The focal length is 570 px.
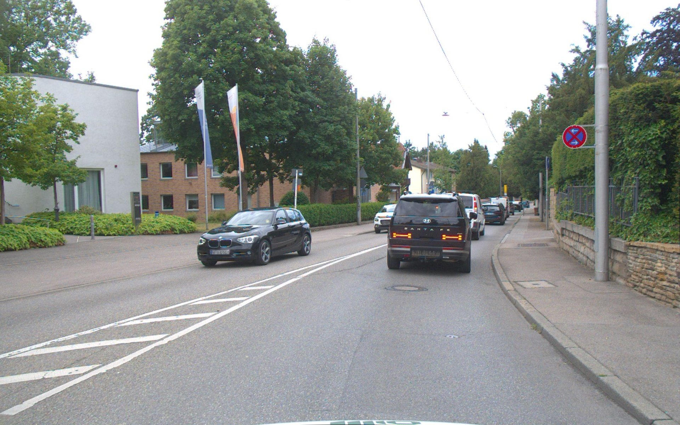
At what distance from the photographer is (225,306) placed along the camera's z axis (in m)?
8.54

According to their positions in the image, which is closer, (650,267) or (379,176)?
(650,267)

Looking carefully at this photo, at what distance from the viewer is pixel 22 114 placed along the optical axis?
18280mm

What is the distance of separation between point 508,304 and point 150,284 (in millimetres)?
6832

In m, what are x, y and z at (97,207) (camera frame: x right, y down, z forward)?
(-13.31, -0.10, 30.64)

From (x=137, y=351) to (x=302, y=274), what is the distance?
6238 millimetres

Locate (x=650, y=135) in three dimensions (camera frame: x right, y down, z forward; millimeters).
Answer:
(4984, -1142, 9365)

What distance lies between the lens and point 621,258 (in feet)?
33.4

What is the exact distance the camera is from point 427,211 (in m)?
14.1

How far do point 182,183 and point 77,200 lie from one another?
2670 cm

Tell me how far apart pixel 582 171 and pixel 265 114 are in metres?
22.3

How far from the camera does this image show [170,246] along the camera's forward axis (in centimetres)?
2129

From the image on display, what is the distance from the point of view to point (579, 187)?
14.7m

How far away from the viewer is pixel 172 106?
30561mm

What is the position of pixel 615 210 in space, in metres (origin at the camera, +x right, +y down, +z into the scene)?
(5.23, 0.02, 11.07)

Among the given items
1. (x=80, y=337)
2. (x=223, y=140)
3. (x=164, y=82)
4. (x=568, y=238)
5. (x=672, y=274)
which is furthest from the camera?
(x=223, y=140)

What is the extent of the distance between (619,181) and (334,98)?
87.7 ft

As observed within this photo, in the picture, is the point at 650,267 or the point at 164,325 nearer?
the point at 164,325

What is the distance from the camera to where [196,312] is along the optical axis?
8041mm

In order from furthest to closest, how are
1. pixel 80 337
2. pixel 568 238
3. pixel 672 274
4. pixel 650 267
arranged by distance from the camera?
pixel 568 238 > pixel 650 267 > pixel 672 274 > pixel 80 337

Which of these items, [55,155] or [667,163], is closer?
[667,163]

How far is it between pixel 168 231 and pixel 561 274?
18.7 meters

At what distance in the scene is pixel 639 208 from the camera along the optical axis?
9.52 metres
